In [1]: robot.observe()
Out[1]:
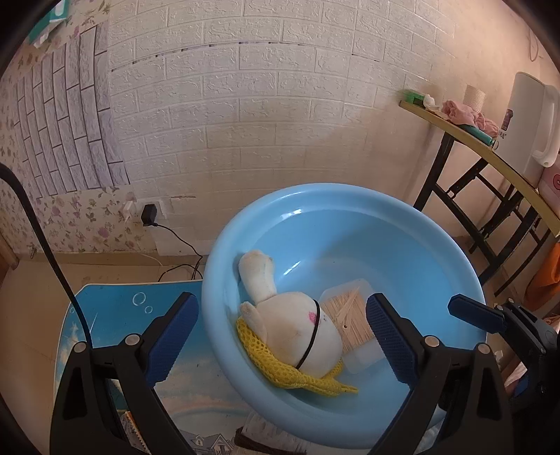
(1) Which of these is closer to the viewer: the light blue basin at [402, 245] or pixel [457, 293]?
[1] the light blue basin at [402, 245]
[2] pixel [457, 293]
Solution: 2
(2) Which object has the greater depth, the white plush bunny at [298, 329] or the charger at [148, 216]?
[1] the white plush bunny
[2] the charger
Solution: 2
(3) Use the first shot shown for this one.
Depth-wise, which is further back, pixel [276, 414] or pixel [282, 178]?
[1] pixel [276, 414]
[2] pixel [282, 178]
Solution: 2
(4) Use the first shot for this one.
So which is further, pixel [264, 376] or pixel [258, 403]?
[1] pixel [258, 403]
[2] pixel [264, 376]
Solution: 2
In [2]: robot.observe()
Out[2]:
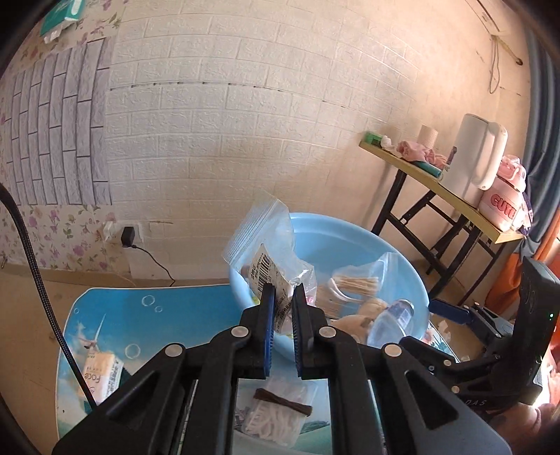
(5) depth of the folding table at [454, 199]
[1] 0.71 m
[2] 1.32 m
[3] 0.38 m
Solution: 3
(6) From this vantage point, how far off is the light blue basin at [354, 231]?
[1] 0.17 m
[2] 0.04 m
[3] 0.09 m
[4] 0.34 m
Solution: 4
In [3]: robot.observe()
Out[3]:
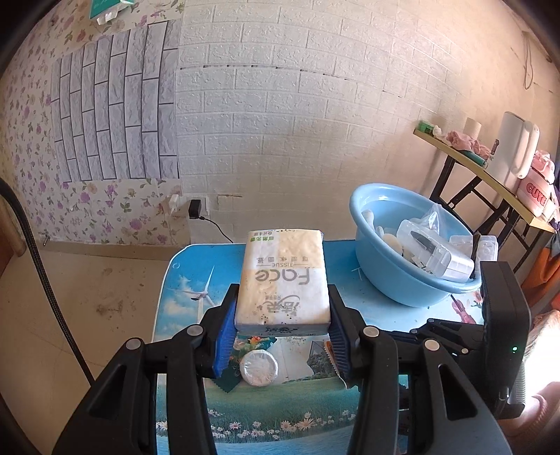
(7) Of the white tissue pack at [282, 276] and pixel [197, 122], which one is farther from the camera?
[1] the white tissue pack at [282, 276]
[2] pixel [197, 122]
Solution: 2
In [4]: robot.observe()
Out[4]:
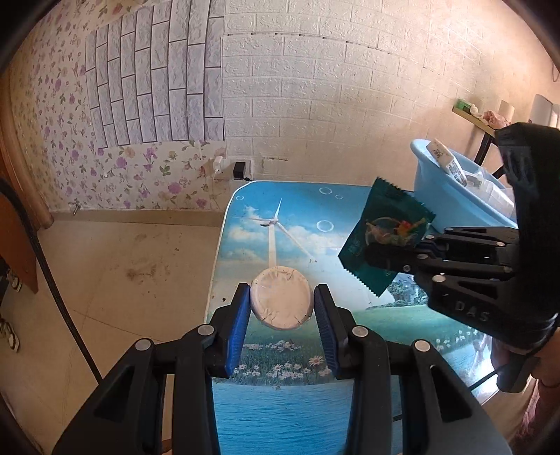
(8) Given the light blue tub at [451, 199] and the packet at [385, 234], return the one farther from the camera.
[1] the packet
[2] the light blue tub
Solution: 2
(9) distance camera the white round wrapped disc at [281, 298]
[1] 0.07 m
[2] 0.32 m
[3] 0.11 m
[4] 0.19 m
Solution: 3
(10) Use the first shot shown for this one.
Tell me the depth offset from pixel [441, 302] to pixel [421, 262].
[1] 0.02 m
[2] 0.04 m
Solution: 2
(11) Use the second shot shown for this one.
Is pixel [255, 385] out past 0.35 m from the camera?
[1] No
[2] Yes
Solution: 1
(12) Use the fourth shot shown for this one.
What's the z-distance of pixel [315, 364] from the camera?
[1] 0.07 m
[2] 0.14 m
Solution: 2
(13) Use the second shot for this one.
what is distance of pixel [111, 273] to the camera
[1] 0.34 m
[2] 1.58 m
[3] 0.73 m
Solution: 3
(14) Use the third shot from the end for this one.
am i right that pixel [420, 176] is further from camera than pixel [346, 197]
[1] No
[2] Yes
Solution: 1
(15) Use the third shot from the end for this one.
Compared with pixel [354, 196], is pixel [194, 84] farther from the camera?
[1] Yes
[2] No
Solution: 2
